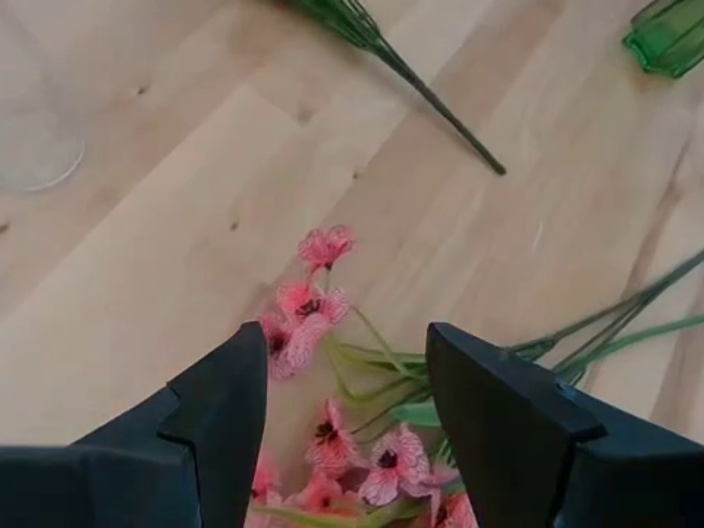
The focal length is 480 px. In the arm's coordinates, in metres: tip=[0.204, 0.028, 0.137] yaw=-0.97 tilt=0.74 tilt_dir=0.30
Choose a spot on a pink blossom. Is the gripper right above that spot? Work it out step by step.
Pink blossom: pixel (401, 461)
Going straight down, the gripper lands at: (247, 400)
Offset right in the picture ≈ 0.052 m
Offset up in the picture ≈ -0.027 m
Picture right, in the arm's axes = (cos(yaw), sin(yaw)) = (cos(-0.97), sin(-0.97)) = (0.565, -0.825)
Picture up, in the arm's axes = (-sin(yaw), cos(yaw)) = (0.825, 0.565)
Move = offset right · picture right + offset up · picture up = 0.052 · (0.565, -0.825) + (-0.027) · (0.825, 0.565) = (0.007, -0.058) m
Goal = tip + move = (0.204, 0.028) + (0.007, -0.058) = (0.211, -0.030) m
Distance to move = √(0.007² + (-0.058)²) = 0.058 m
Lined up (within 0.02 m)? 0.058 ≥ 0.02, so no
